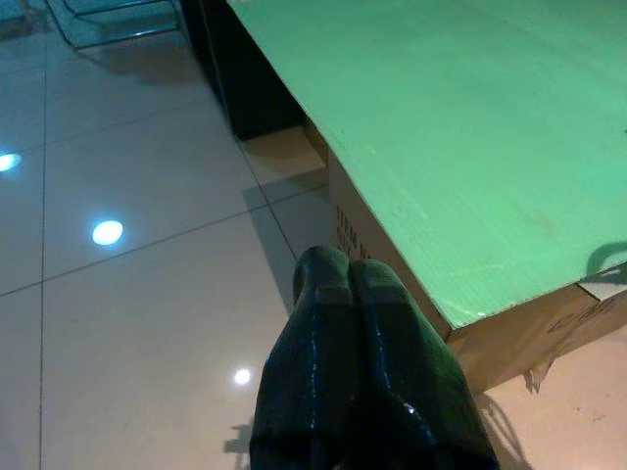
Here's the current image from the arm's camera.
Is the spot at 516,392 less than 20 inches from the camera?
A: No
B: Yes
A: No
Give the depth of the spot at 54,397 relative to the camera.
A: 9.7 inches
B: 20.2 inches
C: 29.2 inches
D: 14.0 inches
C: 29.2 inches
Work out how far the spot at 478,72 is from the camera's viewpoint.
A: 14.0 inches
B: 9.6 inches
A: 14.0 inches
What distance is the spot at 498,67 from the camera at?
A: 3.0 inches
B: 6.5 inches
C: 14.2 inches
D: 31.1 inches
C: 14.2 inches
Compare the depth of the spot at 127,267 and the spot at 523,139. Which is farther?
A: the spot at 523,139
B: the spot at 127,267
B: the spot at 127,267
